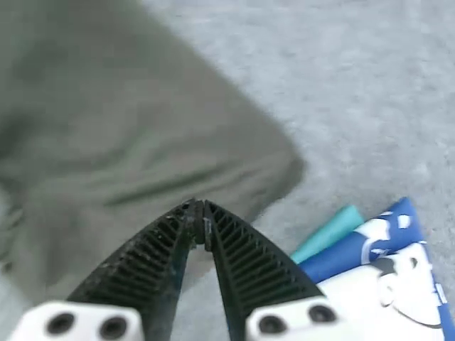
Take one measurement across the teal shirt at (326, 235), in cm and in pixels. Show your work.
Actual size ≈ 1.5 cm
Opposite edges: (320, 227), (331, 243)
Apparent size = √((331 - 320)² + (243 - 227)²) = 19 px
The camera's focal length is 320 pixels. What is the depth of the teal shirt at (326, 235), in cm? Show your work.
Depth = focal length · actual size / apparent size = 320 · 1.5 / 19 = 25.3 cm
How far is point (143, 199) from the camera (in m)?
0.239
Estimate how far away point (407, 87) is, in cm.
26.0
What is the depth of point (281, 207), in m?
0.259
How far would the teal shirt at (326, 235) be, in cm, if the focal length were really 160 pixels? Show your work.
Depth = focal length · actual size / apparent size = 160 · 1.5 / 19 = 12.6 cm
